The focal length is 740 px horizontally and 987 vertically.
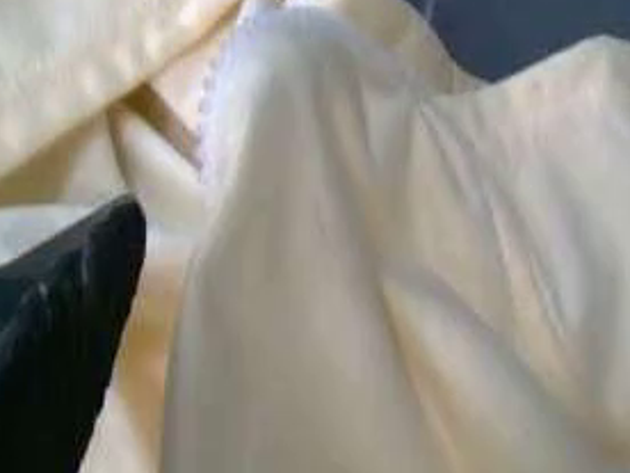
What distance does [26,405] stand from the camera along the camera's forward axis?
88mm

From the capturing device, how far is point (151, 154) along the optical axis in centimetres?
23.3

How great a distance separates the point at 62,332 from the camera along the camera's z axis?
0.317ft

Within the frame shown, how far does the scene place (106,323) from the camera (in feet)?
0.356

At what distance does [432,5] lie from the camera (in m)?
0.287

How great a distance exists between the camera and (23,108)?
22.8 centimetres

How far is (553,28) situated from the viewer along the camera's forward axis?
0.280 m

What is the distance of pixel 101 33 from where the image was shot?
23.6cm
